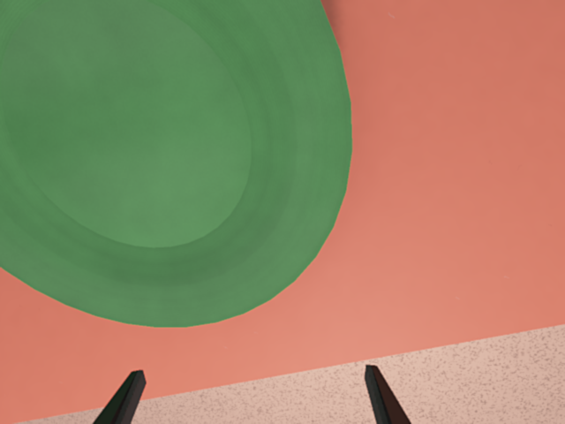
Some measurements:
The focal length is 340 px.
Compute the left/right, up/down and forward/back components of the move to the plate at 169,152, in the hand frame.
54 millimetres to the left, 56 millimetres up and 105 millimetres forward
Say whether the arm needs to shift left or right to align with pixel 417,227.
Right
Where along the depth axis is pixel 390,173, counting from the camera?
193 millimetres
